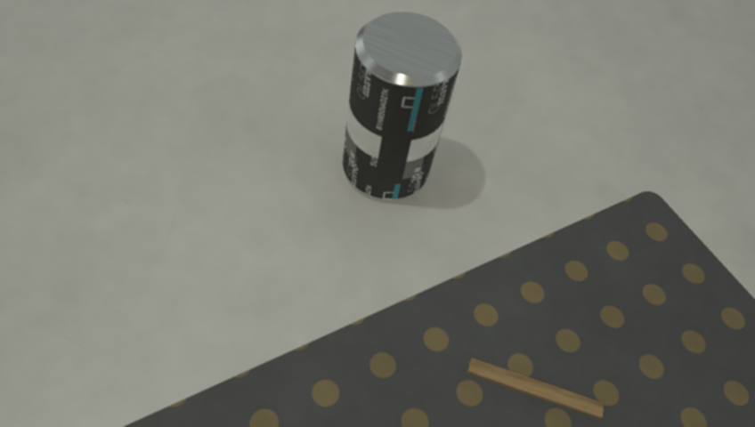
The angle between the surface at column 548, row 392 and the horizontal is 1 degree.
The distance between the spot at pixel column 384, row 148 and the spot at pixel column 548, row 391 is 0.186 metres.
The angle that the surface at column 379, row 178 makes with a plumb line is 0 degrees.
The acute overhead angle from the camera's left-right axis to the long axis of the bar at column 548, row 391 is 18 degrees.
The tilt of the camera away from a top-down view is 35 degrees.
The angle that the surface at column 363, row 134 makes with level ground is 90 degrees.
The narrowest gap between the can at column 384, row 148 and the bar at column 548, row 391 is 0.128 metres.
